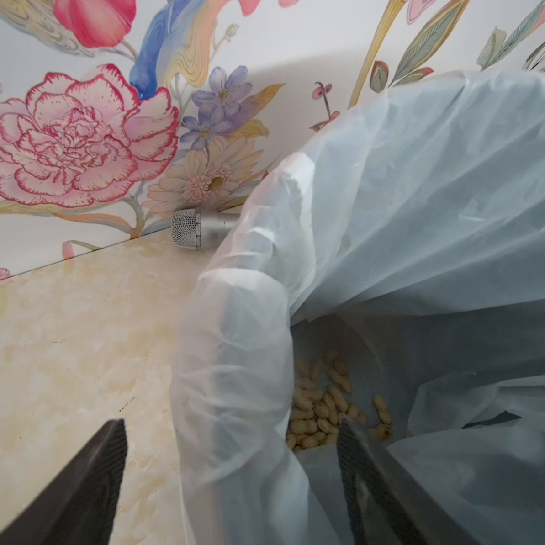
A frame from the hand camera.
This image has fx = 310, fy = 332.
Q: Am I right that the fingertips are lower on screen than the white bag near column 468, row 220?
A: yes
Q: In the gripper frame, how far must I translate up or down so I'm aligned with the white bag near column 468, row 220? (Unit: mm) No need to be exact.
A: up: 30 mm
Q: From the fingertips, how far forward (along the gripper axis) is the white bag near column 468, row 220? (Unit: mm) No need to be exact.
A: 103 mm
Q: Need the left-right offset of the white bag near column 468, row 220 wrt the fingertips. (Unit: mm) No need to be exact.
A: right: 133 mm
